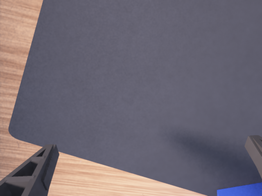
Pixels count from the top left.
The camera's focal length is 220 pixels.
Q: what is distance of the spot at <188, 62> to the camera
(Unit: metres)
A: 0.154 metres
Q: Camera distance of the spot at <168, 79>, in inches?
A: 6.4 inches
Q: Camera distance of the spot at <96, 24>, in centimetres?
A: 13.8 centimetres
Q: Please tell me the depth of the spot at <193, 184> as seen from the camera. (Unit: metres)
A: 0.238 metres
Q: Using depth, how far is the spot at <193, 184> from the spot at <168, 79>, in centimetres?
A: 13.5 centimetres
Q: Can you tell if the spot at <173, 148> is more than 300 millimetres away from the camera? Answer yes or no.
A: no
